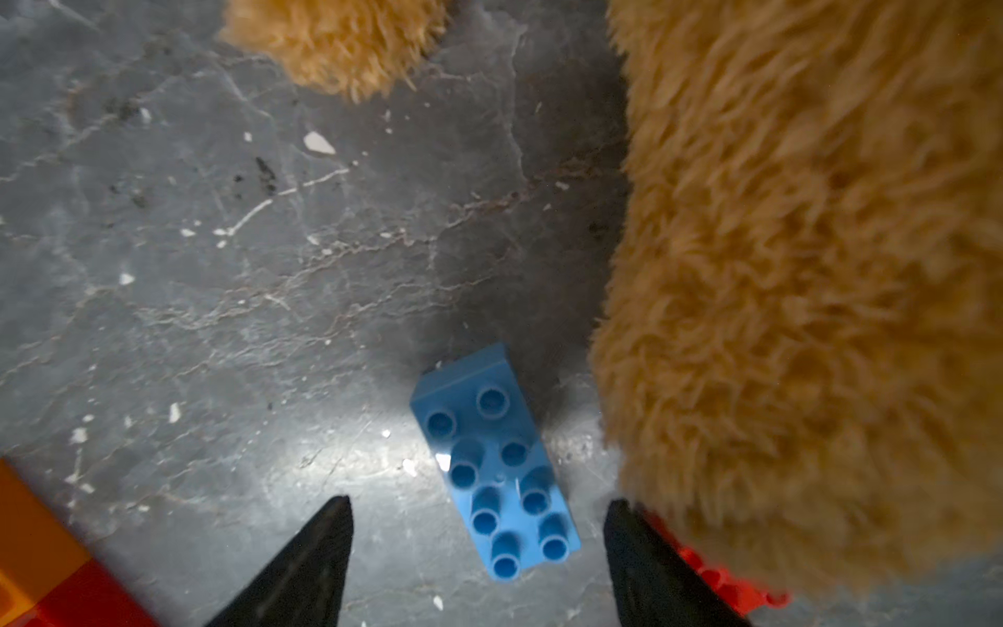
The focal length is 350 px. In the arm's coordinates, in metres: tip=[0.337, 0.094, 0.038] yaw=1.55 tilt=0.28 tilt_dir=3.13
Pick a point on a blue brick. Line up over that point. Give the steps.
Blue brick: at (496, 466)
Going straight down, the gripper lands at: (487, 493)
Error right in the picture ≈ 0.003 m
Error up in the picture ≈ 0.007 m
Picture right, in the arm's axes = (cos(yaw), sin(yaw)) = (cos(1.55), sin(1.55)) = (0.021, 1.000)
Picture up, in the arm's axes = (-sin(yaw), cos(yaw)) = (-1.000, 0.021)
Move = error right × picture right + error up × picture up = 0.003 × (0.021, 1.000) + 0.007 × (-1.000, 0.021) = (-0.007, 0.003) m
Target = tip + move = (0.337, 0.094) + (-0.007, 0.003) = (0.330, 0.097) m
Length of the move = √((-0.007)² + 0.003²) = 0.008 m
Lined up before moving (within 0.02 m)? 0.008 < 0.02, so yes
